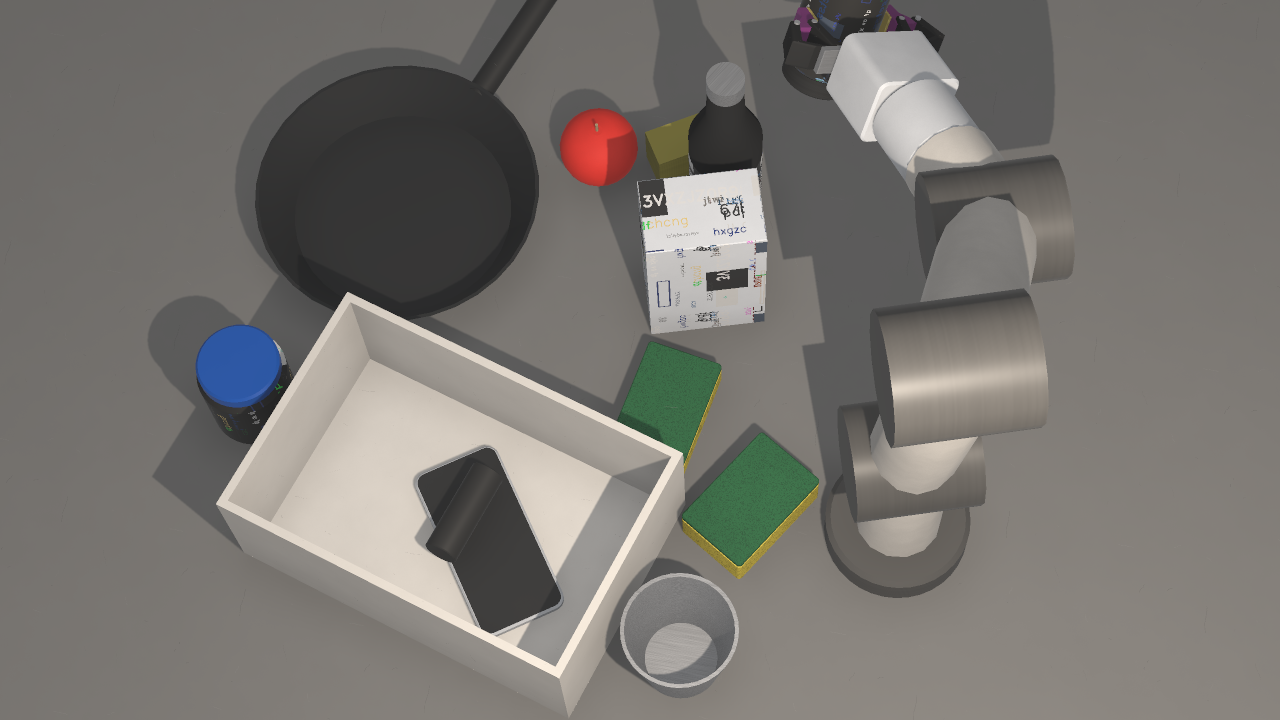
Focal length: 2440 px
From where the picture was taken, the jar @ x=242, y=379 is about 1.9 metres away.
From where the picture was taken, the sponge @ x=750, y=505 is about 1.9 metres away.
From where the picture was taken, the pan @ x=402, y=184 is about 2.1 metres away.
From where the picture was taken, pixel x=265, y=710 is about 1.9 metres away.
